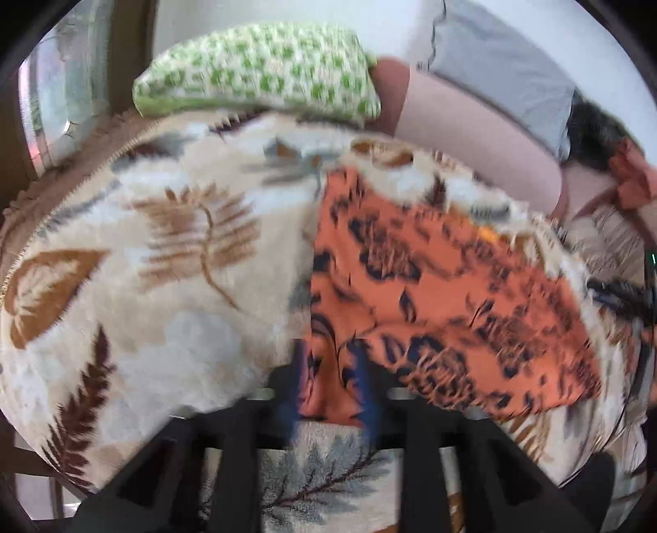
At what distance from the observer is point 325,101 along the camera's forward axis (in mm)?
383

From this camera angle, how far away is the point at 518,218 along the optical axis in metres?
0.458

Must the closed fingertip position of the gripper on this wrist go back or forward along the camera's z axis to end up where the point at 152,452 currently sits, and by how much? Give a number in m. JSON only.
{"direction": "back", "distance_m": 0.085}

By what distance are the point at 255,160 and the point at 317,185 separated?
96mm

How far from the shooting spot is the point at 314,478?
0.121 metres

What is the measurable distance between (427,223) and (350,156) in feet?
0.595

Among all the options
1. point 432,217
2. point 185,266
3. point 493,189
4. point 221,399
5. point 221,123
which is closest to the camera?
point 221,399

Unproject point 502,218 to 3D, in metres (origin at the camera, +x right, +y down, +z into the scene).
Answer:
(0.368, -0.132, 0.425)

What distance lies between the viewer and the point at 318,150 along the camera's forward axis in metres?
0.360

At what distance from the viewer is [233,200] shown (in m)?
0.243

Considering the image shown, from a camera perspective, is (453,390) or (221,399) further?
(453,390)

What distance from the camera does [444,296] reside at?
21.1 cm

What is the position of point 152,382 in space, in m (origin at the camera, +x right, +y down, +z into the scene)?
(-0.112, 0.065, 0.123)

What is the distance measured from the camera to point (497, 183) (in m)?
0.559

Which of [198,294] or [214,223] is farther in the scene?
[214,223]

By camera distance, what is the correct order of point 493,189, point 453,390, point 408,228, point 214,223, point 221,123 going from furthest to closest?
point 493,189 → point 221,123 → point 408,228 → point 214,223 → point 453,390

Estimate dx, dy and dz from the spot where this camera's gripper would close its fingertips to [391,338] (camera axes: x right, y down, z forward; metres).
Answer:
(0.045, 0.005, 0.038)

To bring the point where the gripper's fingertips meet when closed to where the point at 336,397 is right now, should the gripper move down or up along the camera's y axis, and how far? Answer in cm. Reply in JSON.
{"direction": "down", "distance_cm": 3.0}

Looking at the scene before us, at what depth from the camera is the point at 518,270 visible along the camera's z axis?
291 millimetres

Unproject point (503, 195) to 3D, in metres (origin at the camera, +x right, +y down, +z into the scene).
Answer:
(0.464, -0.227, 0.517)

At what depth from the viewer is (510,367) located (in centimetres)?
17.6

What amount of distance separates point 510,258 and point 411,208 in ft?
0.584

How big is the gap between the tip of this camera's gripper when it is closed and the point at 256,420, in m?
0.068

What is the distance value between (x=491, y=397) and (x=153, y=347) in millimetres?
256

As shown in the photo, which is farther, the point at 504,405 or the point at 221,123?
the point at 221,123

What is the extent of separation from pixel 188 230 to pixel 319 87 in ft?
1.199

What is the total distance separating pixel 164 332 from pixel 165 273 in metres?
0.052
